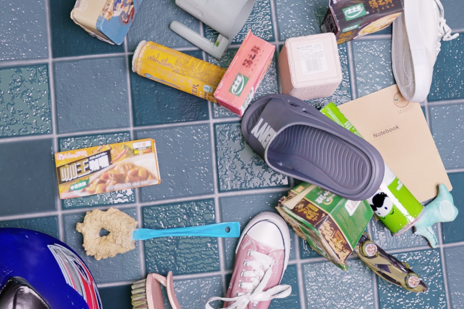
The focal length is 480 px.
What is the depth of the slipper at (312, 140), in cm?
71.2
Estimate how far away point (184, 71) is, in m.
0.749
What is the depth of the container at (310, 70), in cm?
77.2
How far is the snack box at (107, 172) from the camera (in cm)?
77.4
